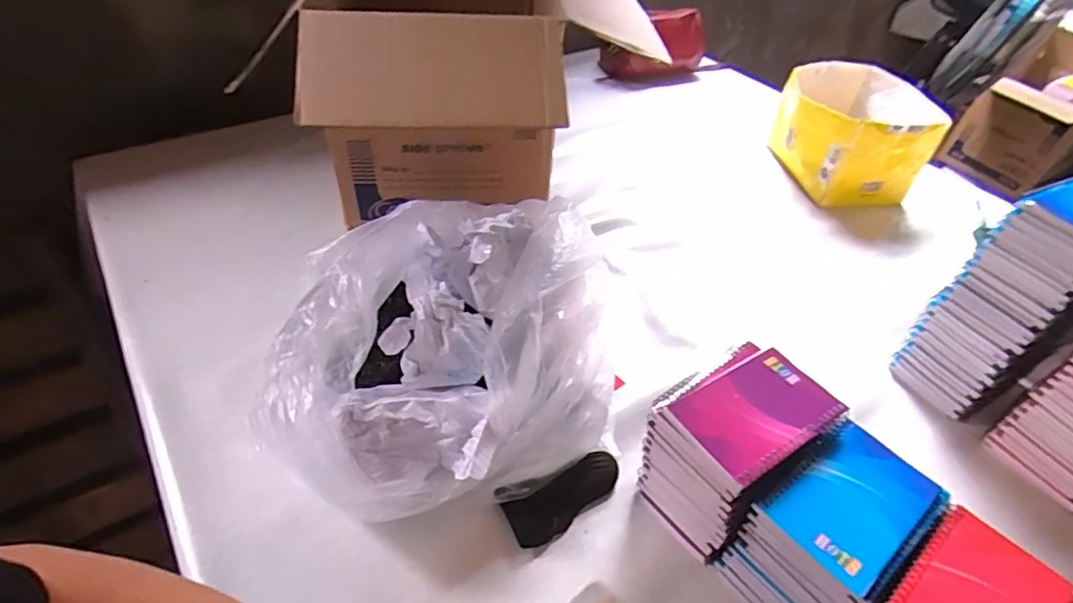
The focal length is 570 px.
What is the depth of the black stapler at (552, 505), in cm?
53.3
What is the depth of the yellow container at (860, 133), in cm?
97.0
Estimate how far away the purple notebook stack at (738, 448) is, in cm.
50.7
